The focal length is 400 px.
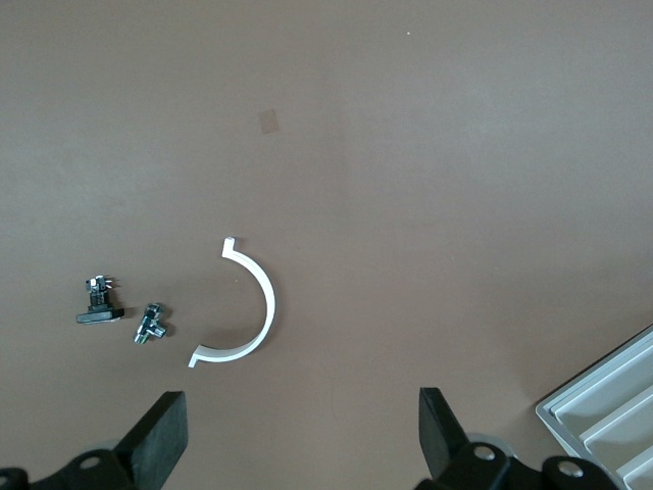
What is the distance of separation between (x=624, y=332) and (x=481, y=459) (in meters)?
0.609

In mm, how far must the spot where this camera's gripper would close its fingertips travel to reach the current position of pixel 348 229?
396

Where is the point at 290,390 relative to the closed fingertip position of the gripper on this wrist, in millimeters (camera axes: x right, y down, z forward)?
(-48, 146, 418)

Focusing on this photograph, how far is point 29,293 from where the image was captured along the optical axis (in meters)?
0.564

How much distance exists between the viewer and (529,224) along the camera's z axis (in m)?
0.545

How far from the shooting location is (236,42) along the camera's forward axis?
1.689 feet

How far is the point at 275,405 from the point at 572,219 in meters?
0.500

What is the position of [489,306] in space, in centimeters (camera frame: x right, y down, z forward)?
(22.8, 8.2, 56.2)

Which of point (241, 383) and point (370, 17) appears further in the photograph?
point (241, 383)

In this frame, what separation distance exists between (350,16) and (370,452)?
617mm

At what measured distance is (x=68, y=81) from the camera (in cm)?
52.3

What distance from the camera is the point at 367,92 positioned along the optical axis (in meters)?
0.522

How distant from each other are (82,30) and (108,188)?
206mm

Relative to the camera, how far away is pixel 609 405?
543mm

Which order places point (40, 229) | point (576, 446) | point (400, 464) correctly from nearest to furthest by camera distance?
1. point (576, 446)
2. point (40, 229)
3. point (400, 464)

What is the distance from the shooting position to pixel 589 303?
560mm

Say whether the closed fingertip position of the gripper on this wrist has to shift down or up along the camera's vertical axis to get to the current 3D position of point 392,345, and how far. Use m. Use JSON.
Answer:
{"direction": "down", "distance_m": 0.077}

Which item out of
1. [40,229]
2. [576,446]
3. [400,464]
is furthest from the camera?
[400,464]

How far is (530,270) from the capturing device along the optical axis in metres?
0.554

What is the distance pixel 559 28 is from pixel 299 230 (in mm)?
431

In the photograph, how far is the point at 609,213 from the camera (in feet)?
1.778

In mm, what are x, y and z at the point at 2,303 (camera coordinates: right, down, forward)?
(-472, 78, 566)

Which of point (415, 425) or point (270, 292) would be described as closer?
point (270, 292)

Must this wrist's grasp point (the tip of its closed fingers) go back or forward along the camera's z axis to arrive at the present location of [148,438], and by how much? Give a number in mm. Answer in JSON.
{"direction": "back", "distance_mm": 46}

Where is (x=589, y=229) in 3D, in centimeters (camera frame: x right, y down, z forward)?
(36.1, -2.8, 54.5)

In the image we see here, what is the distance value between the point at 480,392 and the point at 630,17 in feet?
1.771
